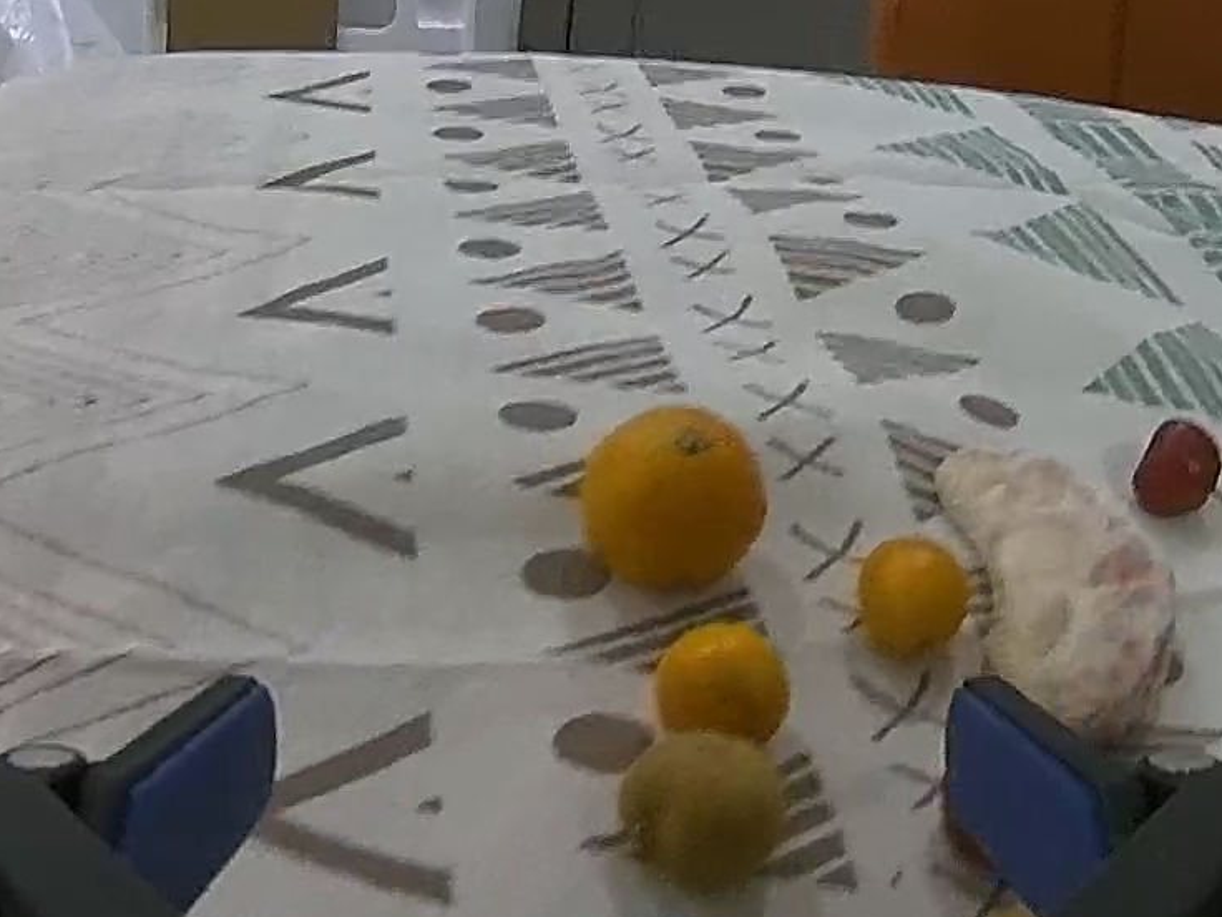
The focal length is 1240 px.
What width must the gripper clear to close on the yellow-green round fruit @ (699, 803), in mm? approximately 27 millimetres
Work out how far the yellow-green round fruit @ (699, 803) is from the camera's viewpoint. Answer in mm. approximately 191 millimetres
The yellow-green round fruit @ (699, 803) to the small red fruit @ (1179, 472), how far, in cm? approximately 17.0 centimetres
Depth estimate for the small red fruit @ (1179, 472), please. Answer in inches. approximately 11.5 inches
